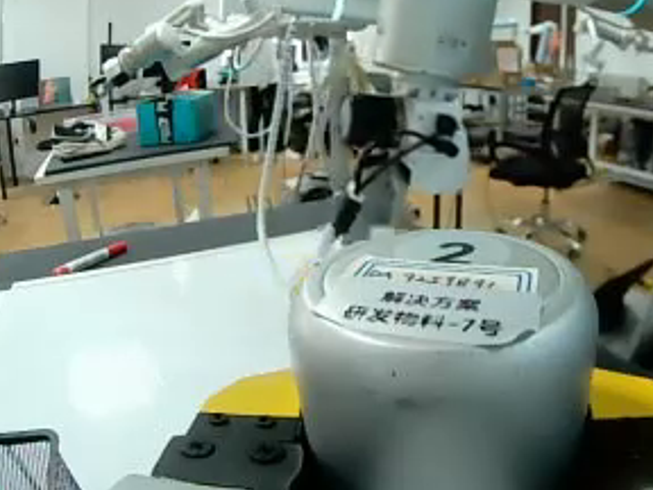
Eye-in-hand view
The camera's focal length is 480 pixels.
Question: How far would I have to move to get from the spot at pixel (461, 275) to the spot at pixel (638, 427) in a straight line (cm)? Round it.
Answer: 4

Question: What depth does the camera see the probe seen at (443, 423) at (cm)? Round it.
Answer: 6

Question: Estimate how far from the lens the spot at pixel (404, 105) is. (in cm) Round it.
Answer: 36

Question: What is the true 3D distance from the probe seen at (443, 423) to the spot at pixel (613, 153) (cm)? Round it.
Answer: 425

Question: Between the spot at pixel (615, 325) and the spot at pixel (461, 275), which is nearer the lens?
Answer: spot at pixel (461, 275)

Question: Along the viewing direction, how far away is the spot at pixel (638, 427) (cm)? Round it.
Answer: 7

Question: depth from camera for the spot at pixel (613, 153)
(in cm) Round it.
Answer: 349

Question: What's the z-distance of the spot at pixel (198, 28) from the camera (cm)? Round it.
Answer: 230

